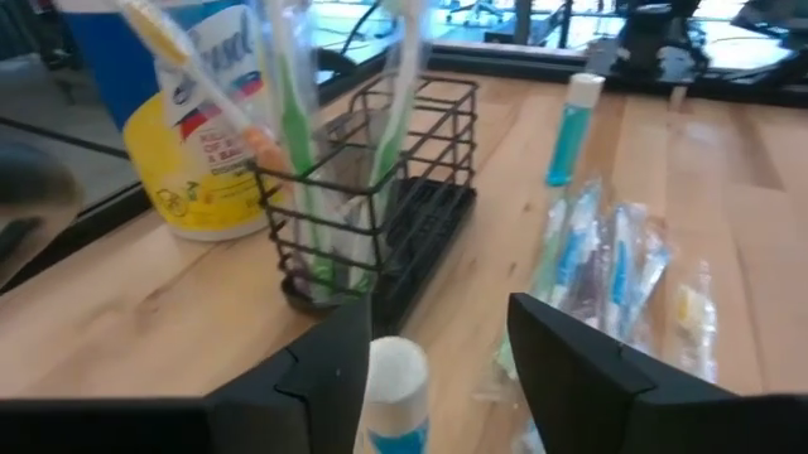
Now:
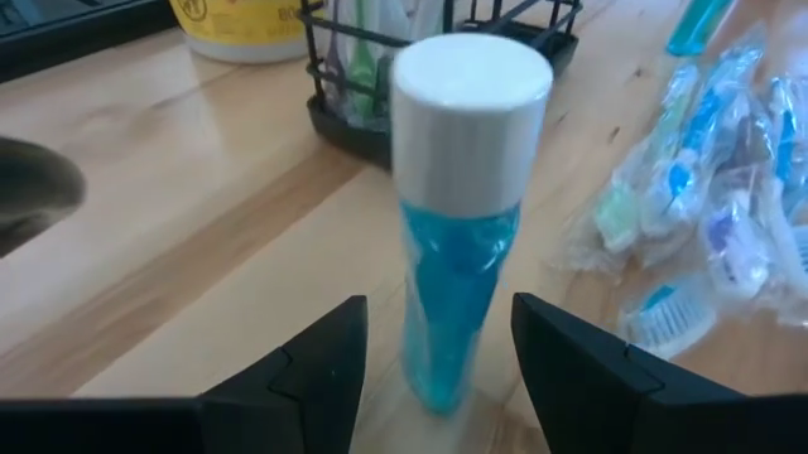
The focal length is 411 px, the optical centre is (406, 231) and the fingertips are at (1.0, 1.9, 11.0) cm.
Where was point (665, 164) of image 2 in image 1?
[546, 298]
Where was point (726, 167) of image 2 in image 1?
[582, 298]
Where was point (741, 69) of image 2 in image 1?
[592, 206]
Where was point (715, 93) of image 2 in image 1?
[574, 233]
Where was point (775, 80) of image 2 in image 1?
[618, 209]
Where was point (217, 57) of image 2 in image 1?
[198, 239]
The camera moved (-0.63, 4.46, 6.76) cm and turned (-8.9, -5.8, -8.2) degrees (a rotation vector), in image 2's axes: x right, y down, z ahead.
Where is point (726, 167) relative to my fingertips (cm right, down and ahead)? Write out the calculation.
In image 1: (582, 298)
Lens distortion: small
Without the rotation = (582, 298) rotated by (8.9, 5.8, 8.2) degrees = (622, 263)
Parallax in x = 622 - 726 = -104 px
Pixels from centre = 622 - 406 = 216 px
Depth = (focal length × move right - pixels from centre × move ahead) / parallax = (411 × (-0.63) - 216 × 6.76) / (-104) = (-258.93 - 1460.16) / (-104) = -1719.09 / (-104) = 16.5 cm
Right of the camera ≈ 13.0 cm
Down from the camera ≈ -2.6 cm
From the fingertips = (right, down, depth) - fingertips = (13.0, -2.6, 16.5) - (1.0, 1.9, 11.0) = (12.0, -4.5, 5.5) cm
If I closed now, would that point be between the fingertips? no
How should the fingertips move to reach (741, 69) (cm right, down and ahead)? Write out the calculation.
In image 1: (592, 206)
Lens distortion: small
Without the rotation = (592, 206) rotated by (8.9, 5.8, 8.2) degrees = (655, 170)
Parallax in y = 170 - 69 = 101 px
Pixels from centre = 170 - 231 = -61 px
Depth = (focal length × move down - pixels from centre × move ahead) / parallax = (411 × 4.46 - (-61) × 6.76) / 101 = (1833.06 - (-412.36)) / 101 = 2245.42 / 101 = 22.2 cm
Right of the camera ≈ 18.4 cm
Down from the camera ≈ -8.9 cm
From the fingertips = (right, down, depth) - fingertips = (18.4, -8.9, 22.2) - (1.0, 1.9, 11.0) = (17.4, -10.8, 11.2) cm
If I closed now, would that point be between the fingertips? no
